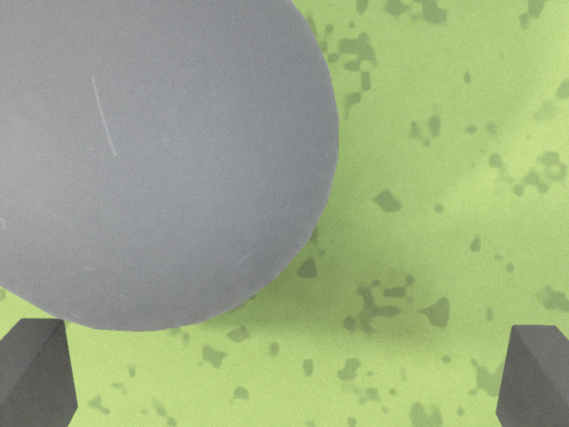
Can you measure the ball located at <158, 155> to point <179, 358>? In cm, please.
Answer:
~8.7 cm
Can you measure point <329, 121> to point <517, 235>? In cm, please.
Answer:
~6.5 cm
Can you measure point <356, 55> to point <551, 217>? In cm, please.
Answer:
~6.0 cm
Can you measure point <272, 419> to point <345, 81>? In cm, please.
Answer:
~8.7 cm
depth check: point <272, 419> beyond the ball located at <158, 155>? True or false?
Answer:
True.
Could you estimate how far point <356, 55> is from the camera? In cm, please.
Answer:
13.2 cm or so.
